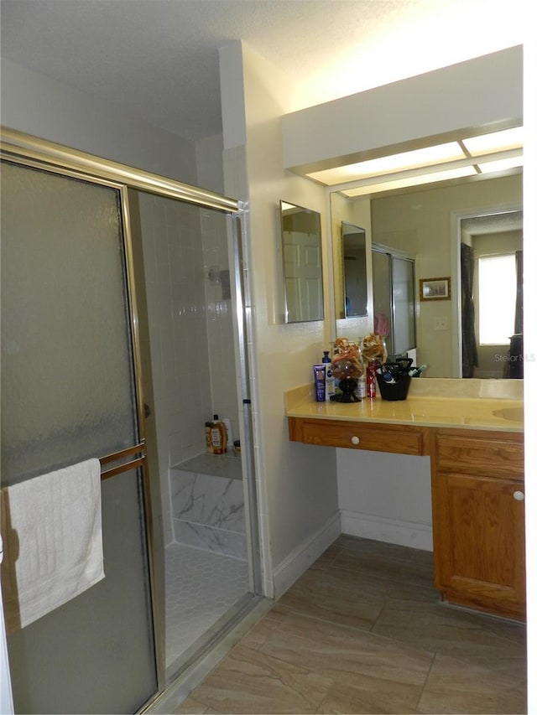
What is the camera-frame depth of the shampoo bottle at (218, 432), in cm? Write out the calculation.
Opposite edges: (217, 414), (220, 454)
Physical span parallel to the image plane ~ 25.6 cm
Span in the image = sqrt((220 - 217)**2 + (454 - 414)**2) = 40 px
Focal length ~ 480 px
Depth = focal length * physical span / span in the image = 480 * 25.6 / 40 = 307.2 cm
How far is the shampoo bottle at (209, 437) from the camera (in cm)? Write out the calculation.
Opposite edges: (210, 421), (210, 453)
Physical span parallel to the image plane ~ 20.7 cm
Span in the image = 453 - 421 = 32 px
Depth = focal length * physical span / span in the image = 480 * 20.7 / 32 = 310.5 cm
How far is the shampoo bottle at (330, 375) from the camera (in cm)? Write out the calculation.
Opposite edges: (325, 350), (330, 399)
Physical span parallel to the image plane ~ 25.9 cm
Span in the image = sqrt((330 - 325)**2 + (399 - 350)**2) = 49 px
Depth = focal length * physical span / span in the image = 480 * 25.9 / 49 = 253.7 cm
